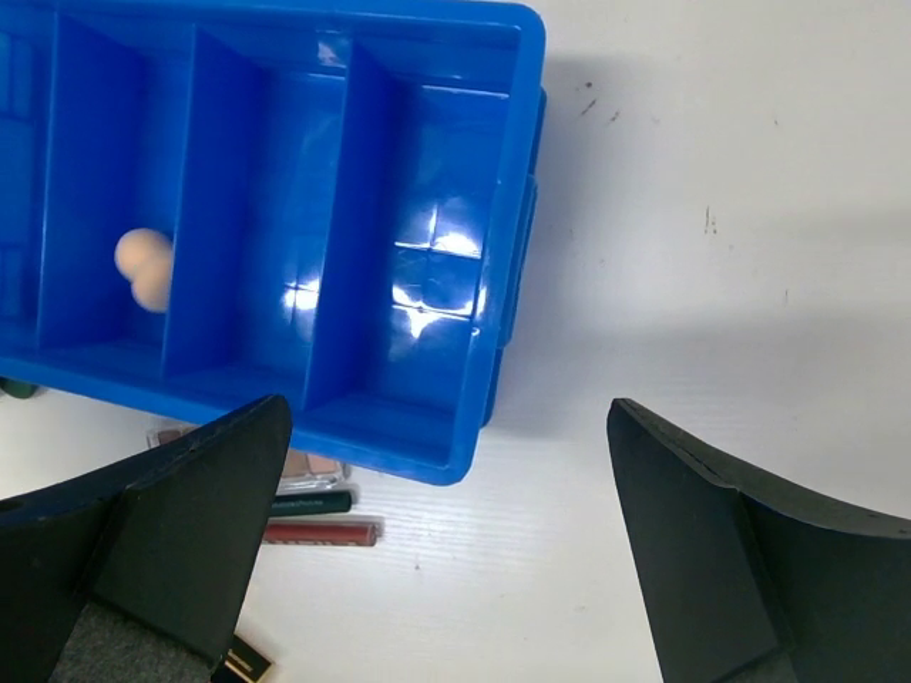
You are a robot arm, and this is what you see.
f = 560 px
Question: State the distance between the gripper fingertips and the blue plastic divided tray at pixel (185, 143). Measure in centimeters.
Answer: 21.9 cm.

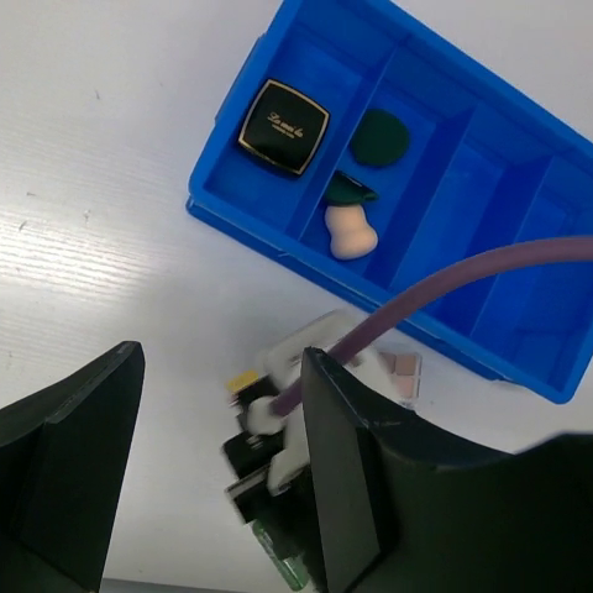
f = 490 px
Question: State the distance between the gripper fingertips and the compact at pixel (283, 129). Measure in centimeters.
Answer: 29.5 cm.

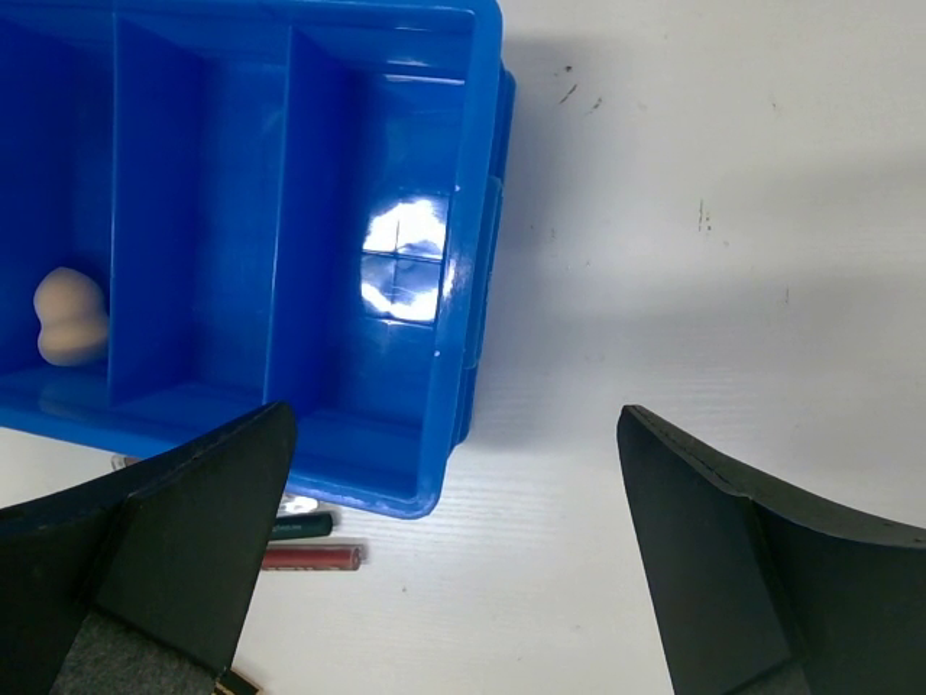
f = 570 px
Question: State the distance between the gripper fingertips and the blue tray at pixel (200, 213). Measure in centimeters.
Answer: 23.1 cm.

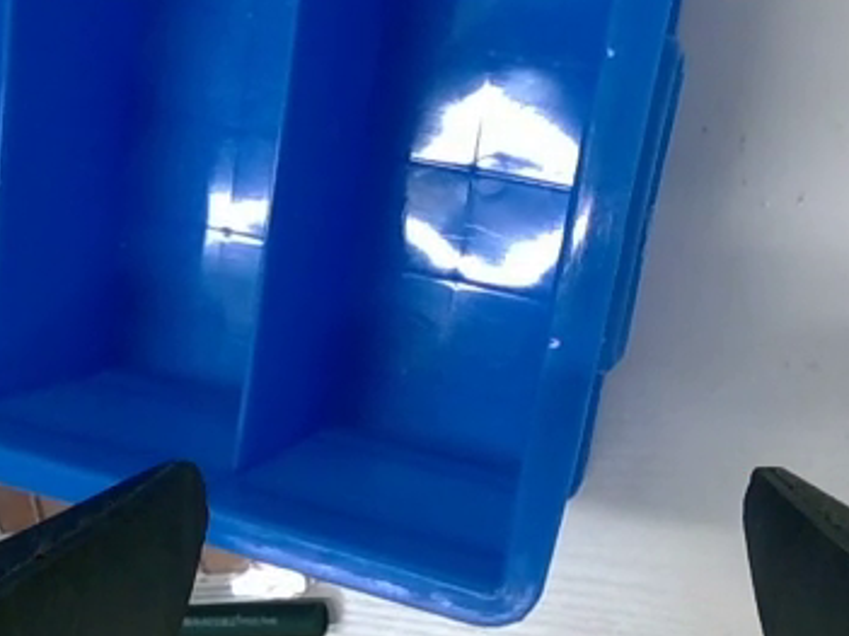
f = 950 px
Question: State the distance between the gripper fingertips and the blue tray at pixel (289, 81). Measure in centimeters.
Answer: 13.4 cm.

